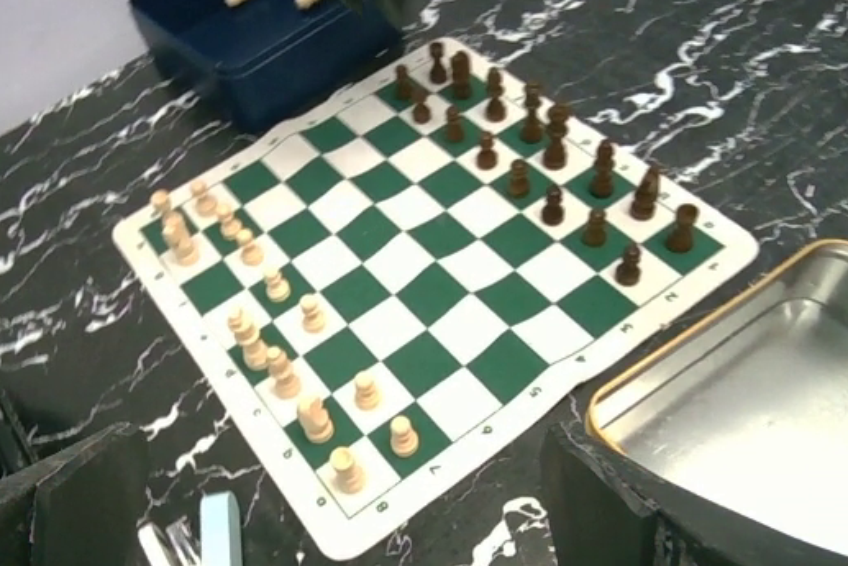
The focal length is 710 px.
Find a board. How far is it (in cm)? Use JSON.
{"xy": [484, 312], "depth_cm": 45.4}
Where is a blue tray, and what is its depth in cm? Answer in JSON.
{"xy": [266, 74], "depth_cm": 55.7}
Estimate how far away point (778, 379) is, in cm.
39.7
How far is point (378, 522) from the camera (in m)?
0.392
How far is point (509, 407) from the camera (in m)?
0.415
